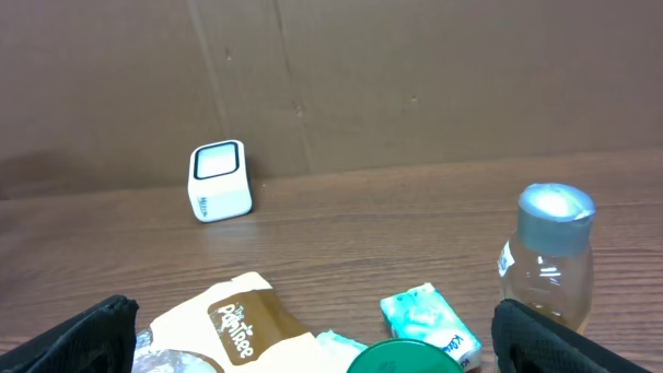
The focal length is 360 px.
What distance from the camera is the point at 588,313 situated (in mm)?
178

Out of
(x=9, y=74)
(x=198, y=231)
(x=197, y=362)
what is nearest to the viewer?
(x=197, y=362)

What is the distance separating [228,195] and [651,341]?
48.1 cm

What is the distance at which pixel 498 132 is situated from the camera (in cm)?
57.1

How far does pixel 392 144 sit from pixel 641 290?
1.232 feet

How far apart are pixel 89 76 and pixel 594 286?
2.668ft

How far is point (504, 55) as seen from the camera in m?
0.52

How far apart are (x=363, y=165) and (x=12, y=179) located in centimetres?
80.5

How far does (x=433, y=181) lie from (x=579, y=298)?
0.39m

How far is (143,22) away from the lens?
1.905 ft

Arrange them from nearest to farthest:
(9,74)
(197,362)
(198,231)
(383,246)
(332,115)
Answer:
(197,362) < (383,246) < (198,231) < (332,115) < (9,74)

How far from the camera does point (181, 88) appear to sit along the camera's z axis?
62.3 cm

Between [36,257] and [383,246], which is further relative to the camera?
[36,257]

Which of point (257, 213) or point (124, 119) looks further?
point (124, 119)

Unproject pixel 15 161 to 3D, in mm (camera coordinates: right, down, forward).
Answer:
(-701, -56, 764)

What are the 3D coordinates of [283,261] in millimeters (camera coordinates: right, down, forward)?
(-57, 90, 423)

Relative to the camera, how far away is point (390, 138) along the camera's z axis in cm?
60.3

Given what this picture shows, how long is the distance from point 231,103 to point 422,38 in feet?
1.09

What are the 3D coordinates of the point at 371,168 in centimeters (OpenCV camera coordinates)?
(7.0, -3.1, 63.0)

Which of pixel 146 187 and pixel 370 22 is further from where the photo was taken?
pixel 146 187

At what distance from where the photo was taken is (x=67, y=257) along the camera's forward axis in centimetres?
51.3

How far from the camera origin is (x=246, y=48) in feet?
1.88

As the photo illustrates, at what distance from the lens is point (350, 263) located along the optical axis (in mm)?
403
